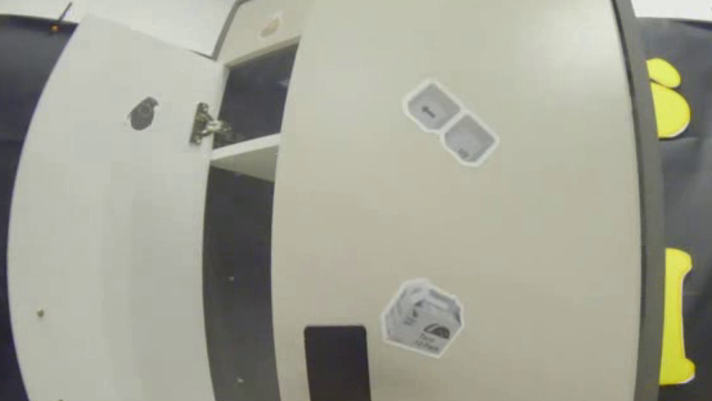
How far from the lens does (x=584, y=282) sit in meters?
0.234

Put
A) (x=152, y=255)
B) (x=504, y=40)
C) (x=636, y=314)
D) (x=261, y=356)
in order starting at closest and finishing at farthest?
(x=636, y=314), (x=504, y=40), (x=152, y=255), (x=261, y=356)

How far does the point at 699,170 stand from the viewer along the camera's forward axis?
630 millimetres

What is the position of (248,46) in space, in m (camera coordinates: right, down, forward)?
(-0.164, -0.244, 0.527)

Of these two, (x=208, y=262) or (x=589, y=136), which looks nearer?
(x=589, y=136)

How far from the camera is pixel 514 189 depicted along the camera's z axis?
25.5 cm

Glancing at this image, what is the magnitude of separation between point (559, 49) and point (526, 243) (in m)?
0.176

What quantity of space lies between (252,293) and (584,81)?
0.517 metres

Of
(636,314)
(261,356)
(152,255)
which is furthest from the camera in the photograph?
(261,356)

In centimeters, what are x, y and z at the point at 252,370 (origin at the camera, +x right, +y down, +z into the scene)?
(-16.8, 26.8, 54.9)

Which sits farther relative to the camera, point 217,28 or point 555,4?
point 217,28

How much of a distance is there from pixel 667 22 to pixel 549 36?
0.866 metres

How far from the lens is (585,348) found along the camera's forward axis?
224 mm

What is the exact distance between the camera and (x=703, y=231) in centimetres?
59.3

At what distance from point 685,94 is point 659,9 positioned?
1.088 ft

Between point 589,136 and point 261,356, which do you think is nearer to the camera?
point 589,136

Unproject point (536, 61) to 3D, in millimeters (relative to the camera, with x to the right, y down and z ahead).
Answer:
(124, -124, 272)

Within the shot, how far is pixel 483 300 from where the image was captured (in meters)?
0.245

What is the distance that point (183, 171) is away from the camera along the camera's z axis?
0.496 metres

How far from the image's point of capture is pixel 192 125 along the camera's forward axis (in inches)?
20.03

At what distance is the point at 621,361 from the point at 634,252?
0.293 feet

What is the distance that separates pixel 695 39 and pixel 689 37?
1.7 cm

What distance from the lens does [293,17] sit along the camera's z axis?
0.493 metres
